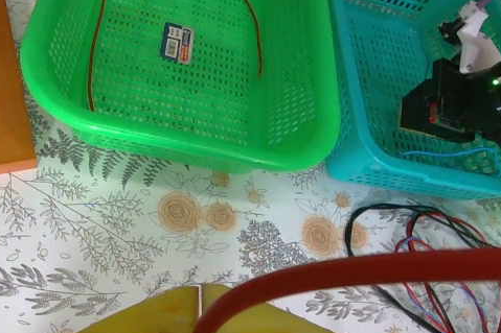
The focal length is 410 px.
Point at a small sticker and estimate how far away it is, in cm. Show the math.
Position in the image: (177, 37)
Opposite edges: (162, 41), (193, 46)
Size in pixels = √((193 - 162)² + (46 - 41)²) = 31 px
True size ≈ 3.6 cm
Depth = focal length · true size / size in pixels = 410 · 3.6 / 31 = 47.6 cm
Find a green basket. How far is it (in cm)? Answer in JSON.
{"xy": [207, 112], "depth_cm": 43.6}
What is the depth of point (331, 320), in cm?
37.4
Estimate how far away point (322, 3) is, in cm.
41.8
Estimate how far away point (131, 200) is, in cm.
37.1
